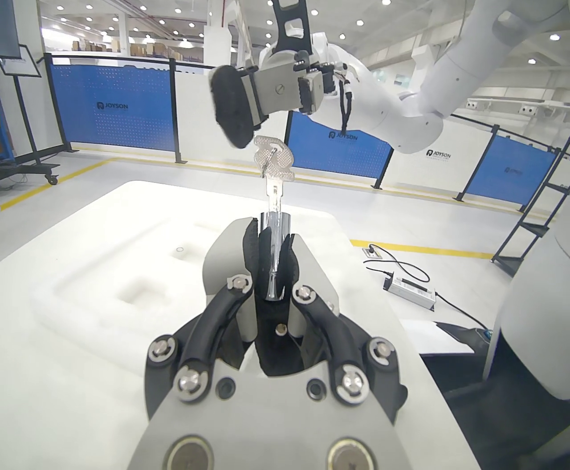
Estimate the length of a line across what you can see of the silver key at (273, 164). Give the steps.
True size ≈ 4.6 cm
Edges: (273, 137), (275, 211)
Size in the image = √((275 - 273)² + (211 - 137)²) = 74 px
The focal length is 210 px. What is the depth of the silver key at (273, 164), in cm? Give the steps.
Depth = focal length · true size / size in the image = 210 · 4.6 / 74 = 13.1 cm
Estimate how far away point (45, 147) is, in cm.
252.1
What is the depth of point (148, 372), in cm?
6.3
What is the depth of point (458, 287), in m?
1.45
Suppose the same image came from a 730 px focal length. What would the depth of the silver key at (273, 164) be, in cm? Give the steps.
Depth = focal length · true size / size in the image = 730 · 4.6 / 74 = 45.4 cm
